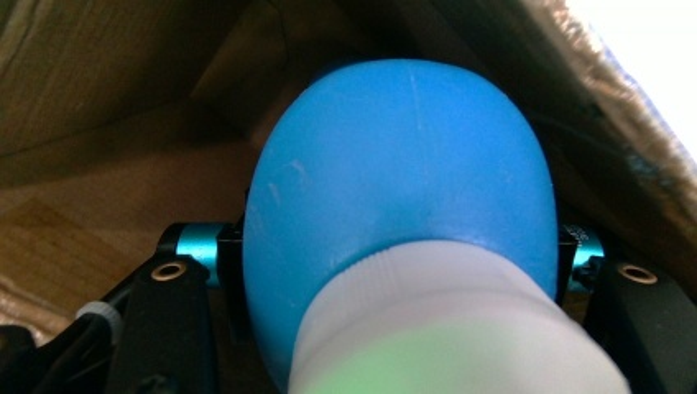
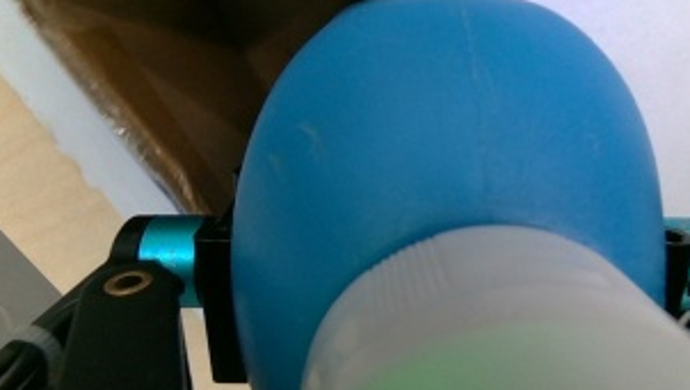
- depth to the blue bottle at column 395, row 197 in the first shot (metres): 0.070
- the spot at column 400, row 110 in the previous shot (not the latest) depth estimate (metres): 0.073
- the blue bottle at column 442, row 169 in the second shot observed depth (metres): 0.081
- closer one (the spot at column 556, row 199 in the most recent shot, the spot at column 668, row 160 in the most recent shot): spot at column 556, row 199 in the most recent shot
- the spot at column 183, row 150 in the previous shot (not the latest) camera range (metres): 0.150
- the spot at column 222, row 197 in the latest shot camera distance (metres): 0.160
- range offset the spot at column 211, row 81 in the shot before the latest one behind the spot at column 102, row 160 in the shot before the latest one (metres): 0.096
